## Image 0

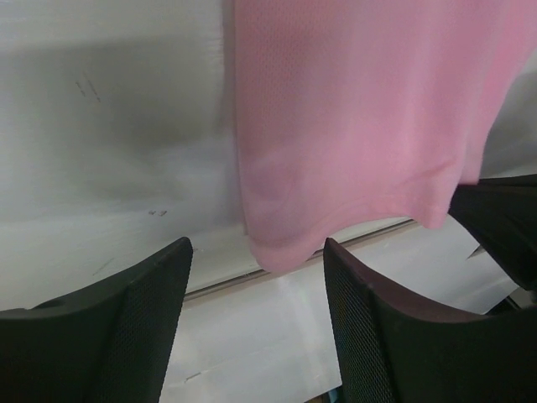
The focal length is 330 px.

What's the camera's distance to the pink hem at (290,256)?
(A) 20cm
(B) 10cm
A
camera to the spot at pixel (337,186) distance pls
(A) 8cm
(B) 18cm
B
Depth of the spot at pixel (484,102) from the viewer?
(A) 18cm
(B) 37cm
A
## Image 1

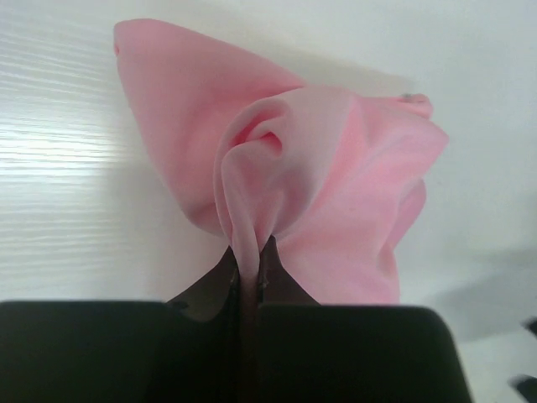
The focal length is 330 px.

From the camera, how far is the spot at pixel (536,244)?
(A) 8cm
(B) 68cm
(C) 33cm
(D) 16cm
C
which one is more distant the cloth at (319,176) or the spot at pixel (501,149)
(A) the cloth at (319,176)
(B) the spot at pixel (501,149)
B
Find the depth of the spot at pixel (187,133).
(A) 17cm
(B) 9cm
A
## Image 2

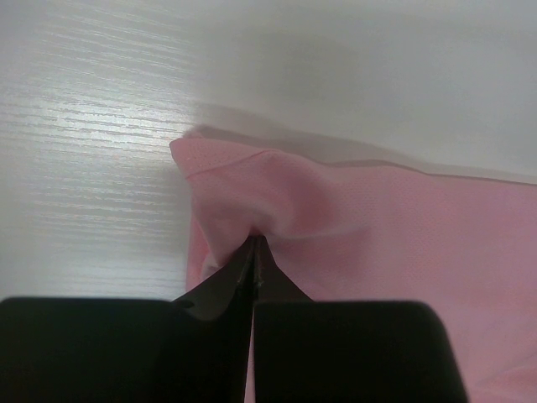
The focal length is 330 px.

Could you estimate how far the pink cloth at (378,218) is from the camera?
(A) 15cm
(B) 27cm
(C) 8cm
A
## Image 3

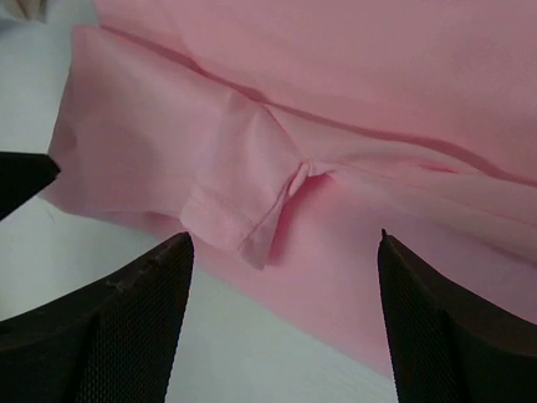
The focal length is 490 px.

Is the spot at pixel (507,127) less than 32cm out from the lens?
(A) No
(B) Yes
B
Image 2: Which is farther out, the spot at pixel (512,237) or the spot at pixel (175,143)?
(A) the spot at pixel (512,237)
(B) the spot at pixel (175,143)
A
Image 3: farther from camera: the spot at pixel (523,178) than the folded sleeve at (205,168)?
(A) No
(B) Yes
A
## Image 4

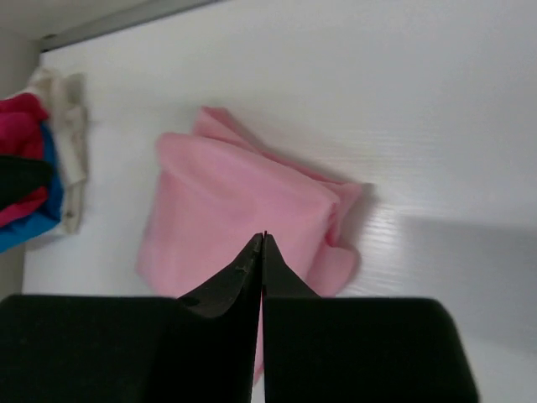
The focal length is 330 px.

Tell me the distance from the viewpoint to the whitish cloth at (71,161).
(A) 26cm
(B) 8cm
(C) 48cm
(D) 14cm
C
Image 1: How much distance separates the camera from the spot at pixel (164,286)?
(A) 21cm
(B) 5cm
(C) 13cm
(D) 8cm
A
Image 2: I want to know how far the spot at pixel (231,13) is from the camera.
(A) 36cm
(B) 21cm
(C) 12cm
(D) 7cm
C
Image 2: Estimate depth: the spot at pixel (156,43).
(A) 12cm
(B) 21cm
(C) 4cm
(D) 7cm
A
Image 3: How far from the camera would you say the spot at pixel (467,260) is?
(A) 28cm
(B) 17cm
B
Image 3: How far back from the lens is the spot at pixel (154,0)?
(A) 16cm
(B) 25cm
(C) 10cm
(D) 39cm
B
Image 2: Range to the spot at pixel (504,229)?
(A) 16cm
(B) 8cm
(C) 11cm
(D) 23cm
A
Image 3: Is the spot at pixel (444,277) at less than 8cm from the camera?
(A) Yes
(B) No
B
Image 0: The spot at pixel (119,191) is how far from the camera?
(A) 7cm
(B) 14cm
B
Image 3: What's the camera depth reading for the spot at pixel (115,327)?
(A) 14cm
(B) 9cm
B
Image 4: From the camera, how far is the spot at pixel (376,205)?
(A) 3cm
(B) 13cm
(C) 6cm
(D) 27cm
D
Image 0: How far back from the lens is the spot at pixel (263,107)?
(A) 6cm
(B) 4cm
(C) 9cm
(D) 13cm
D
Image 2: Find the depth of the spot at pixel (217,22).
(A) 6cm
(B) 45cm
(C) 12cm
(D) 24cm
C
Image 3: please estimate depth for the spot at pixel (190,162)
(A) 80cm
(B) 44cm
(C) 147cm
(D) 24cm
D
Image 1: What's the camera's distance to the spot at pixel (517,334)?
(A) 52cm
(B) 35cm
B
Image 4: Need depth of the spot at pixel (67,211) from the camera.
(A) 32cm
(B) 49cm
B
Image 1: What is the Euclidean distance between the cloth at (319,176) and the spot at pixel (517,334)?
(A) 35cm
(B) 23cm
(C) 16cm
A
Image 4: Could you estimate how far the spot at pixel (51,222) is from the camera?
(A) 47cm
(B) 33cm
A
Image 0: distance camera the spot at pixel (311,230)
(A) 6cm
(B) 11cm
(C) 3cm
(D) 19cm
D
